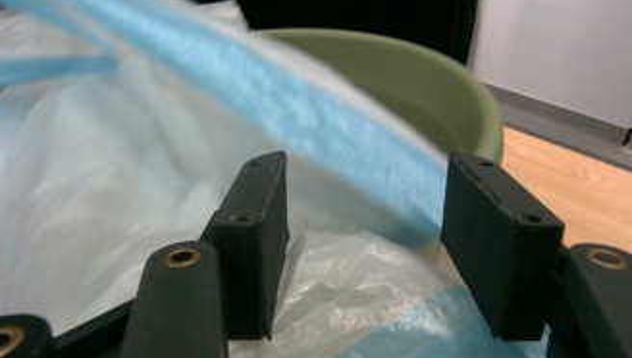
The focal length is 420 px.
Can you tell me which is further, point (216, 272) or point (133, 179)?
point (133, 179)

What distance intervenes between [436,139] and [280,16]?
4.171ft

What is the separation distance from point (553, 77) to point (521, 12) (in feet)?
0.991

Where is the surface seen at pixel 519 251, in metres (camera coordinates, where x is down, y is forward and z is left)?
(0.012, 0.072, -0.035)

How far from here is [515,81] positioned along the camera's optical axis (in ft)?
5.889

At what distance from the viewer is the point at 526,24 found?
1650mm

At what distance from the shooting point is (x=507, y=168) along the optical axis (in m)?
0.473

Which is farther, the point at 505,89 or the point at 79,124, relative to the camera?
the point at 505,89

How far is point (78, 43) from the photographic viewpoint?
0.170m

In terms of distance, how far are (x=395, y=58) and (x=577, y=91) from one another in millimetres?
1744

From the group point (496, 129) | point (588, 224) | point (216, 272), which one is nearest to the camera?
point (216, 272)

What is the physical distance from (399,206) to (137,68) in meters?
0.114

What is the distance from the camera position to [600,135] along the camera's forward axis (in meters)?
1.612

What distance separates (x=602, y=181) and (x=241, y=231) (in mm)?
493

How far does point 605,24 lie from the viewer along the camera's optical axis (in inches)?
57.85

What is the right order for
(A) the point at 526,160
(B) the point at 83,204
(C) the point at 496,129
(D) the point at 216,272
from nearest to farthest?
(D) the point at 216,272 < (B) the point at 83,204 < (C) the point at 496,129 < (A) the point at 526,160

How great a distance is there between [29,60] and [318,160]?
0.427 feet

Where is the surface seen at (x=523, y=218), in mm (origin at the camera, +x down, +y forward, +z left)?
(7, 72, -36)

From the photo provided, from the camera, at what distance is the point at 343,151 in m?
0.134

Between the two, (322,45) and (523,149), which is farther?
(523,149)

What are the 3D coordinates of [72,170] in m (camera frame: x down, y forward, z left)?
(-0.003, 0.154, 0.088)

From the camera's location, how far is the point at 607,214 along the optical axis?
1.324ft

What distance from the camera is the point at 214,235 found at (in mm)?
73
